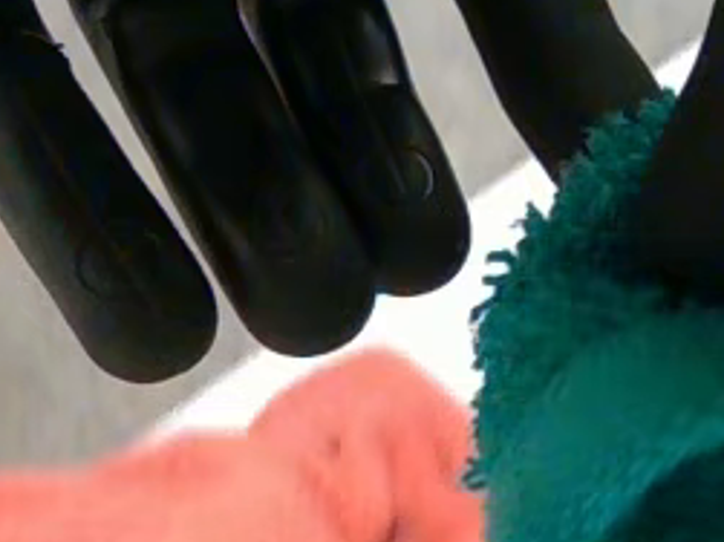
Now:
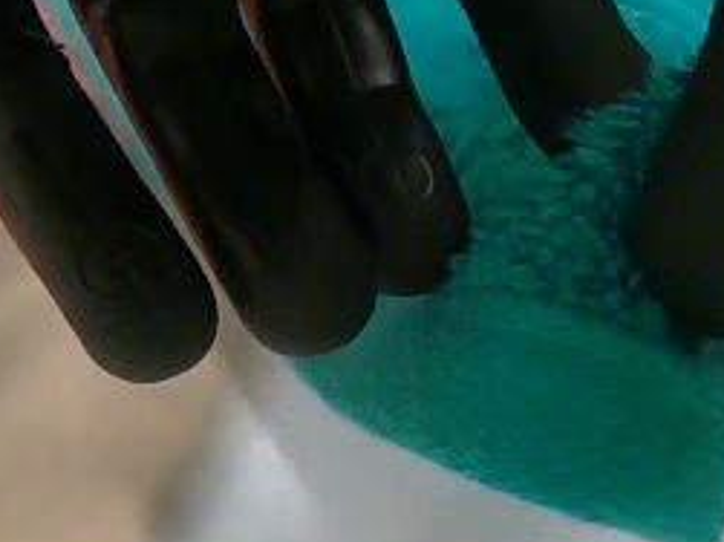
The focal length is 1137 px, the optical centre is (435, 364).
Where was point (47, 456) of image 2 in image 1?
out of view
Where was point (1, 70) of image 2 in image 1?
on the gripper
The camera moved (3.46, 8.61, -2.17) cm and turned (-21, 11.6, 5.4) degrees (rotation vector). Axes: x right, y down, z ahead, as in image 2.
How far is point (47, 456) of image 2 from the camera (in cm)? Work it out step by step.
Match in image 1: out of view, so can't triangulate
Estimated depth ≈ 26.0 cm
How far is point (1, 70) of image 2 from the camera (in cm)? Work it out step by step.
Match in image 1: it moves with the camera, so can't triangulate
Estimated depth ≈ 11.7 cm
